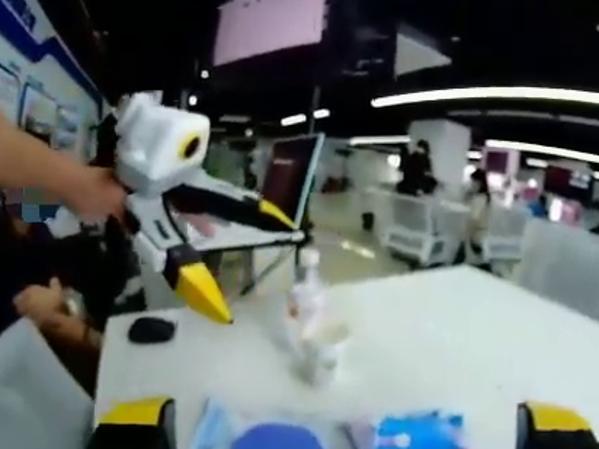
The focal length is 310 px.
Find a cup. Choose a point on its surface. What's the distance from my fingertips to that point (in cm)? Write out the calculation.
Where the fingertips would meet: pixel (366, 395), depth ~ 12.8 cm
Cup: pixel (324, 340), depth ~ 42.9 cm
Forward = object depth - fingertip depth = 42.9 - 12.8 = 30.1 cm
Right of the fingertips ~ -3.4 cm
Down from the fingertips ~ 4.6 cm
Distance = sqrt(forward**2 + right**2 + down**2) = sqrt(30.1**2 + (-3.4)**2 + 4.6**2) = 30.6 cm
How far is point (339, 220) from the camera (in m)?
4.95
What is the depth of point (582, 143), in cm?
377.7
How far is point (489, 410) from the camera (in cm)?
39.4
